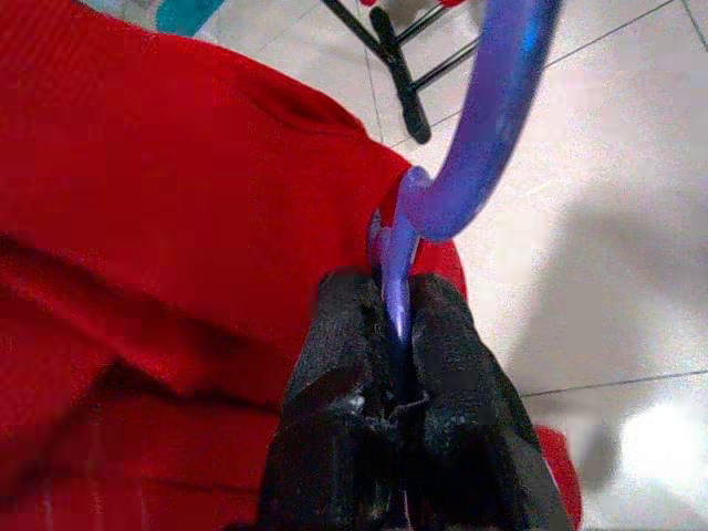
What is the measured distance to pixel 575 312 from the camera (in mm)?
687

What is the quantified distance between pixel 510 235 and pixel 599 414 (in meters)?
0.312

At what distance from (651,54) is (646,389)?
514 mm

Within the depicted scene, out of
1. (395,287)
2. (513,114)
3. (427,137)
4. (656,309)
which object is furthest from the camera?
(427,137)

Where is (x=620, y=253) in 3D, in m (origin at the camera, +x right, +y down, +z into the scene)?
(0.411, -0.011, 0.666)

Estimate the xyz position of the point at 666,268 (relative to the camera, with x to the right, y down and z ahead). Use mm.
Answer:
(455, 10, 627)

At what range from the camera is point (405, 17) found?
3.218 feet

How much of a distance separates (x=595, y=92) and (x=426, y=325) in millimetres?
821

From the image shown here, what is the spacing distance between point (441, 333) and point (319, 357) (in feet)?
0.064

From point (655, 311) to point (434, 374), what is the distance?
70.5 cm

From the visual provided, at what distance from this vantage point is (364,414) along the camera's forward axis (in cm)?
5.8

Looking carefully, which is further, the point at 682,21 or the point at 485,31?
the point at 682,21

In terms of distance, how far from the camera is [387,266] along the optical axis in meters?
0.078

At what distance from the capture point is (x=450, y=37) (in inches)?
35.86

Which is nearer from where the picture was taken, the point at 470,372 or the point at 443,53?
the point at 470,372

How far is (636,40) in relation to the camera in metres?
0.704

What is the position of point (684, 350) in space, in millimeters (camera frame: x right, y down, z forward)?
(457, 121, 596)

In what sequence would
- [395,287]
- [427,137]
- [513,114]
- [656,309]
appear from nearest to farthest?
[513,114] < [395,287] < [656,309] < [427,137]

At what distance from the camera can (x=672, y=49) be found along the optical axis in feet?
2.207

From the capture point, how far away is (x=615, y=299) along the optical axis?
2.158ft

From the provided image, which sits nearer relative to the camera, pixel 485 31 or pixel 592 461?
pixel 485 31

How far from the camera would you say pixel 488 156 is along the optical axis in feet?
0.175
